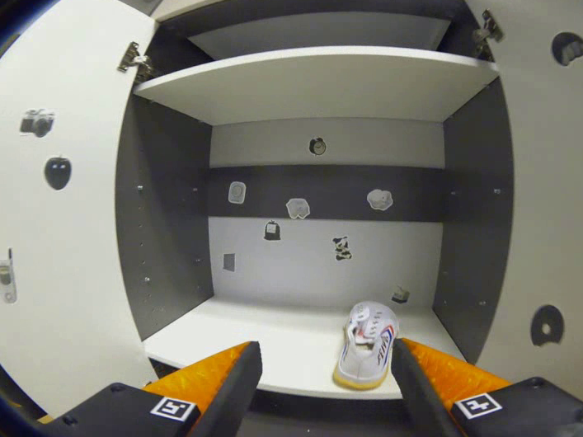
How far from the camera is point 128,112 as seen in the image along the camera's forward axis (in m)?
0.305

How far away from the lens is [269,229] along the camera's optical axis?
1.866 feet

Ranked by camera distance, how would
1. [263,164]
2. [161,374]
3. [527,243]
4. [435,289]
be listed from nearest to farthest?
[527,243]
[161,374]
[435,289]
[263,164]

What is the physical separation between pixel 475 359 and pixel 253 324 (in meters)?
0.384

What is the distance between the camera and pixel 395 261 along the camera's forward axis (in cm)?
50.4

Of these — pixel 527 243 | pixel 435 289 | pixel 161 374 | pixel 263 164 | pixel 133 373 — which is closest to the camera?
pixel 527 243

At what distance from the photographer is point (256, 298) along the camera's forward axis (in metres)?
0.587

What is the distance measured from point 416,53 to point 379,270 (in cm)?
45.2

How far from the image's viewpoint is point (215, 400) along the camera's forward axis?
0.080m

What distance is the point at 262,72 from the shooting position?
29.8cm

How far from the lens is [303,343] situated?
15.19 inches

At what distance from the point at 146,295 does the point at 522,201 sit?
53.8 centimetres

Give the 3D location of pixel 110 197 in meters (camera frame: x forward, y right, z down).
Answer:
(0.292, -0.242, -0.033)

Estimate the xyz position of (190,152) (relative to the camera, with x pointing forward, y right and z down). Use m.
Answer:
(0.507, -0.211, -0.155)

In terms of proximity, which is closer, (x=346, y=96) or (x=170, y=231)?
(x=346, y=96)

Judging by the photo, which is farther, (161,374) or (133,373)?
(161,374)

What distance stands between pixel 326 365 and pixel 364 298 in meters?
0.239

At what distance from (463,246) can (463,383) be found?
351 mm

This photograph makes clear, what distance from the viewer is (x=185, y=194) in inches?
19.80

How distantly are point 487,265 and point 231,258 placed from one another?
0.513m

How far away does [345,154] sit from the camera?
51.8cm

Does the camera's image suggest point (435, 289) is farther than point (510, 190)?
Yes

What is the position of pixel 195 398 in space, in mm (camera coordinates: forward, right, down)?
(79, -42, 82)
